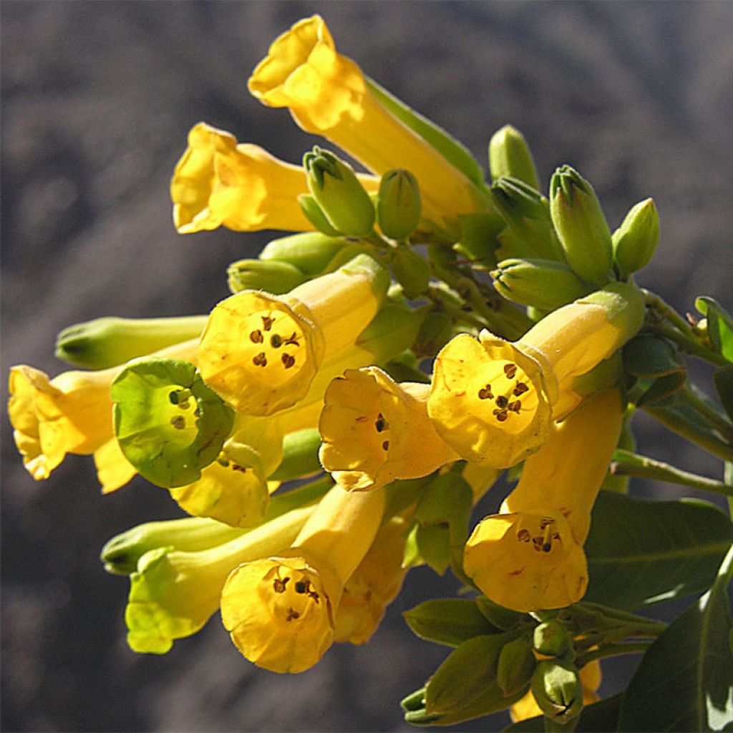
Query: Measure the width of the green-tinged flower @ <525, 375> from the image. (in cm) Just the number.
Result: 1.2
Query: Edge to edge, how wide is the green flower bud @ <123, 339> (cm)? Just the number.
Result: 0.6
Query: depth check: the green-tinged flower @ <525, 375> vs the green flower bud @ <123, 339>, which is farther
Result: green flower bud
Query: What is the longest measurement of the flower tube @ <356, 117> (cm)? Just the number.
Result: 3.8
